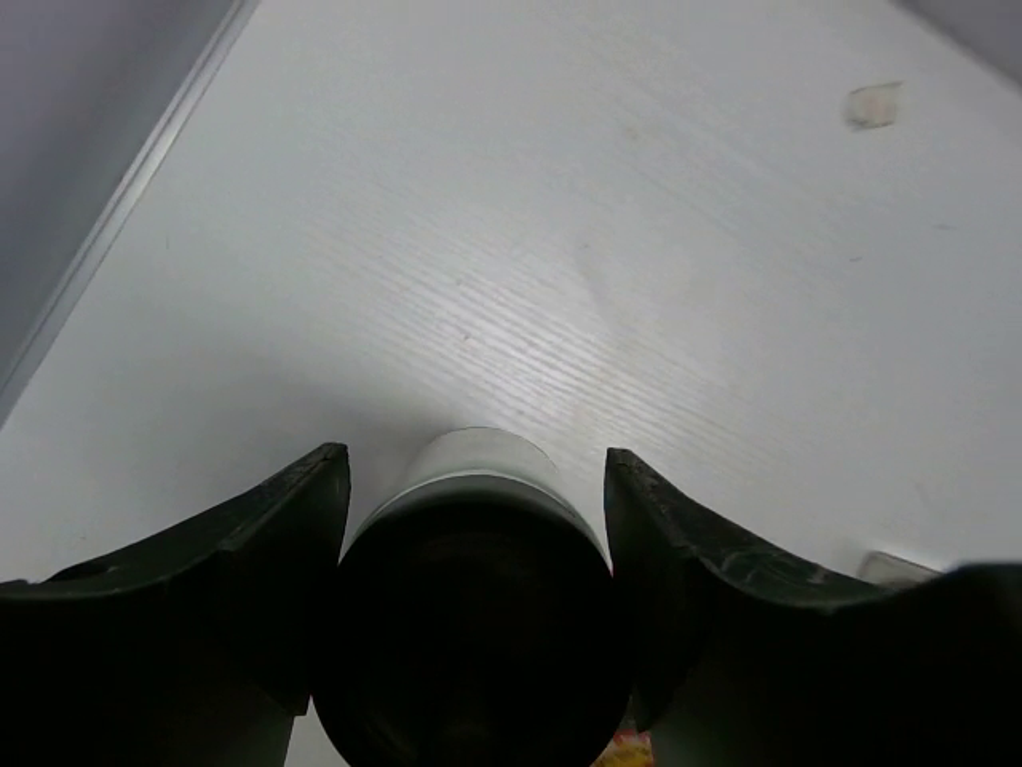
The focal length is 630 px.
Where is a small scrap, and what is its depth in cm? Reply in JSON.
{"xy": [872, 106], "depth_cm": 30.4}
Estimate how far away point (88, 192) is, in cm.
27.4
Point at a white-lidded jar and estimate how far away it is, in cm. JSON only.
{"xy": [471, 558], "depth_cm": 11.2}
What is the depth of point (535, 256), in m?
0.29
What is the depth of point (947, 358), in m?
0.31
